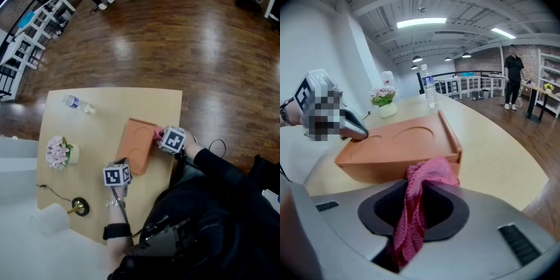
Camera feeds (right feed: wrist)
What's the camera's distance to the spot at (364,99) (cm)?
100.0 centimetres

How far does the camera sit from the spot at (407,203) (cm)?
8.4 centimetres

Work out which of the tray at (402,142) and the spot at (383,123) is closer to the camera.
the tray at (402,142)

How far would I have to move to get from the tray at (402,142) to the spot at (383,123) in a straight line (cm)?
35.7 centimetres

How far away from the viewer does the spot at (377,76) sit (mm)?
1128 millimetres

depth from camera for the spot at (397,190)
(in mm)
73 millimetres

